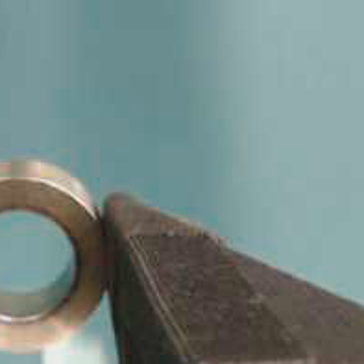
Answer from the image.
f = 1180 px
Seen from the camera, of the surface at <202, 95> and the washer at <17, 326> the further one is the surface at <202, 95>.
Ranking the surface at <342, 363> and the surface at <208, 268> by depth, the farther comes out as the surface at <208, 268>.
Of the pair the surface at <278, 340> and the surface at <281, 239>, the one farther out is the surface at <281, 239>.
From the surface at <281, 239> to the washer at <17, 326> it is 7.3 cm.
